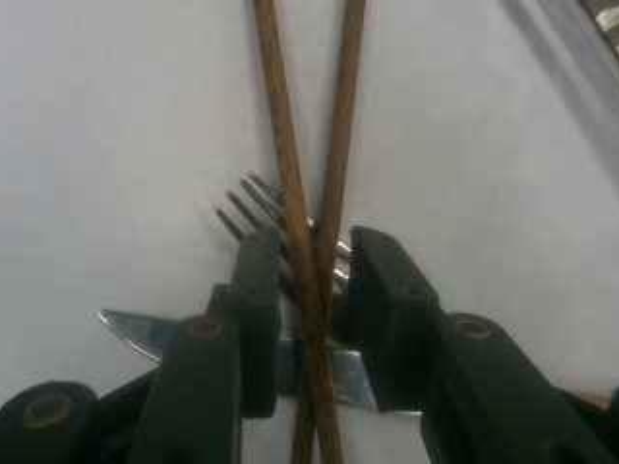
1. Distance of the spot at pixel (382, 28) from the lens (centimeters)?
~14.4 cm
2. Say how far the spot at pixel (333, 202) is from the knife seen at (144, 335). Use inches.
~2.6 in
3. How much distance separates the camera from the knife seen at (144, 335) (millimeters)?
~110 mm
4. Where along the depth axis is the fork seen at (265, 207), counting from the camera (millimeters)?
~124 mm
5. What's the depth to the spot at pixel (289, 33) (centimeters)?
~13.7 cm
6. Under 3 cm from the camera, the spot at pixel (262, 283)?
No
